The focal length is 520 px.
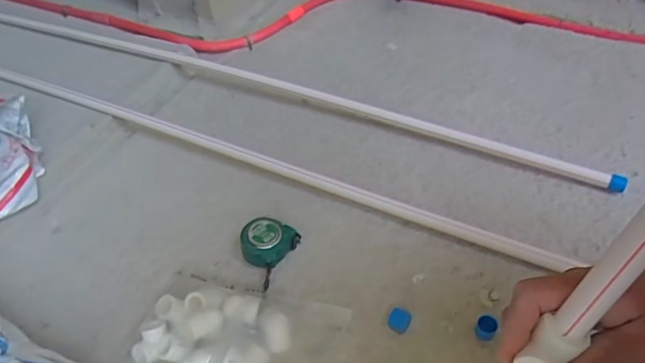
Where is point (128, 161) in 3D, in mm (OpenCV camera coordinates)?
(-314, -32, 836)

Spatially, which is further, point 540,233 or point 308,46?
point 308,46

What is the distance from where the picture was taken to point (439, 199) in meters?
0.737

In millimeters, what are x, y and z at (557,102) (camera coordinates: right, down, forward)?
(402, -134, 882)

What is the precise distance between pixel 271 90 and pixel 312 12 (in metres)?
0.288

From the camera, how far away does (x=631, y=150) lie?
0.782m

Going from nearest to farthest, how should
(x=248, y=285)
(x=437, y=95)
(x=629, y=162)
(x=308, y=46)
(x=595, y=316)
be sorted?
(x=595, y=316) < (x=248, y=285) < (x=629, y=162) < (x=437, y=95) < (x=308, y=46)

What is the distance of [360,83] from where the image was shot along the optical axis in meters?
0.946

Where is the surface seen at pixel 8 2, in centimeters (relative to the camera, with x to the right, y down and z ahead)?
(-74.4, -42.4, 122.6)

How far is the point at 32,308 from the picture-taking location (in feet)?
2.235

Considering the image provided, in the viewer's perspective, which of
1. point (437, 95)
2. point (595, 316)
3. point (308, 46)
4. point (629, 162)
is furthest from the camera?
point (308, 46)

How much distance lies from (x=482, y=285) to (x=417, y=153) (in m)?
0.246

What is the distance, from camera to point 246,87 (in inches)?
37.50

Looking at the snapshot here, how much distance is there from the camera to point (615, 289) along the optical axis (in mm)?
289

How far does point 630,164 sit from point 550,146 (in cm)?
11.2

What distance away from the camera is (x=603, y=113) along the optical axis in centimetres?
84.4

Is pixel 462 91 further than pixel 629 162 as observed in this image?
Yes

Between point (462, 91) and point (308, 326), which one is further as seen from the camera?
point (462, 91)

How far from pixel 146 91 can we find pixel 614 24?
91.7 centimetres

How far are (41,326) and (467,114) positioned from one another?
701 mm

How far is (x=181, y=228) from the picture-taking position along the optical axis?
0.744m

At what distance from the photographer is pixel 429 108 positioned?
0.889 meters

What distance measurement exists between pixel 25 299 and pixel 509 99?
2.645 ft
